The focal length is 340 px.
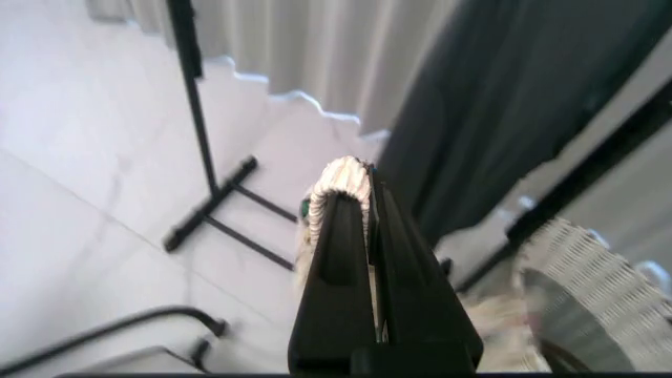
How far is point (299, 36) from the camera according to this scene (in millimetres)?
1233

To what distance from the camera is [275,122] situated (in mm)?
1318

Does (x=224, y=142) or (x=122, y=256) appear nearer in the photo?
(x=122, y=256)

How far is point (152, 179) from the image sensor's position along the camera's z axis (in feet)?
3.52

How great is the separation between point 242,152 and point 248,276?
468mm

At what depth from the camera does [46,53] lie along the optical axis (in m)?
1.35

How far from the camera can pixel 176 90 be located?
1.34 metres

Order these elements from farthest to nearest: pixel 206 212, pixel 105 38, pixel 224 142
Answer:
pixel 105 38
pixel 224 142
pixel 206 212

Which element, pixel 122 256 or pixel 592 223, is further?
pixel 592 223

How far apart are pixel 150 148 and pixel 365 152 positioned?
755mm

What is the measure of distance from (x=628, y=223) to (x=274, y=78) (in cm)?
131.9

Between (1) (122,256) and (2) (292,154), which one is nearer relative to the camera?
(1) (122,256)

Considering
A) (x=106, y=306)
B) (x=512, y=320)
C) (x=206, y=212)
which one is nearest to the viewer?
(x=512, y=320)

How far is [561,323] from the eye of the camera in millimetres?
729

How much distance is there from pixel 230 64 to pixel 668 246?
1.69m

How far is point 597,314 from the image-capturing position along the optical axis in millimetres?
657

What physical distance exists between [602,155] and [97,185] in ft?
3.99

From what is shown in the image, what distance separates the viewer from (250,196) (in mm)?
1089

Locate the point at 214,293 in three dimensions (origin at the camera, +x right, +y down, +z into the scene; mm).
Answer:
(-309, 275, 890)

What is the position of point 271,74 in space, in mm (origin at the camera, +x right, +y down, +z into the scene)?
(-239, -451, 1335)

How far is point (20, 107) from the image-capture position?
115.2 centimetres

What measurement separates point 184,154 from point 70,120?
1.366ft

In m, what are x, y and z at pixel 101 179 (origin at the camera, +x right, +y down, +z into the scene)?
(-0.713, -0.030, 1.042)
